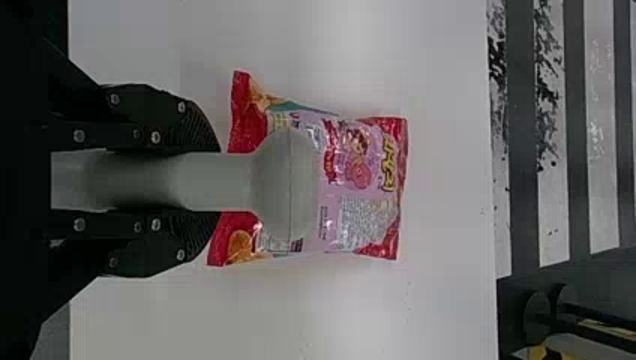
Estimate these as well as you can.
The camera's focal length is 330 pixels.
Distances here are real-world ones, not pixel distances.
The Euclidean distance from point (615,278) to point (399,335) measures 3.280 meters.
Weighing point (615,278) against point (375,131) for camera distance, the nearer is point (375,131).
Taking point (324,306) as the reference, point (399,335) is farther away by 0.059 meters.
